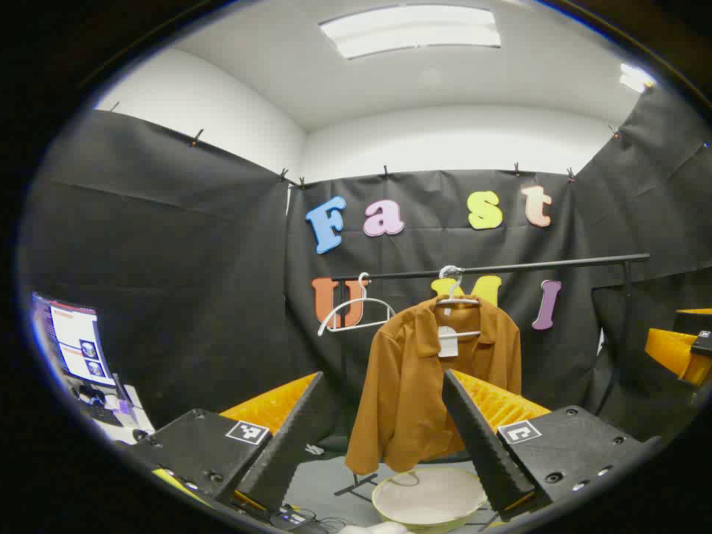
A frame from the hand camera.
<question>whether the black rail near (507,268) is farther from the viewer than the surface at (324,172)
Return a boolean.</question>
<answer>False</answer>
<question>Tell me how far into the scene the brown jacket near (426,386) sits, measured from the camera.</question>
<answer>48.1 centimetres</answer>
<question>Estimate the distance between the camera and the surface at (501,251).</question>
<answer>98.5 centimetres</answer>
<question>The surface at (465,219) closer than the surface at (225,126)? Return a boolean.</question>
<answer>True</answer>
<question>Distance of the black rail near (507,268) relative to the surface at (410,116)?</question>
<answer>198.0 centimetres</answer>
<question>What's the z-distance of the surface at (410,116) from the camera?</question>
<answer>167.8 centimetres</answer>
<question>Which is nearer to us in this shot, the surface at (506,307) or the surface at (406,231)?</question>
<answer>The surface at (506,307)</answer>
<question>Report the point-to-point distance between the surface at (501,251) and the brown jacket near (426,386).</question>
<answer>84.8 centimetres</answer>
